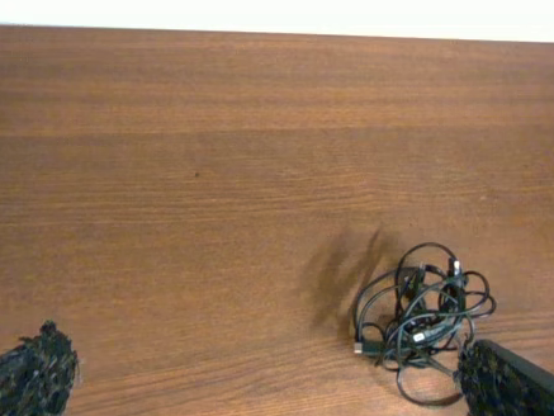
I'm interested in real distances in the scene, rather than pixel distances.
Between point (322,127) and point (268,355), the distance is 0.26 m.
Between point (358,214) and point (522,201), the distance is 0.22 m.
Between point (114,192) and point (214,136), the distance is 0.12 m.
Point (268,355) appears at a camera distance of 0.38 m.
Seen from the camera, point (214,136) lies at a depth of 0.46 m.
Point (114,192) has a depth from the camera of 0.41 m.
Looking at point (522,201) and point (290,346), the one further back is point (522,201).
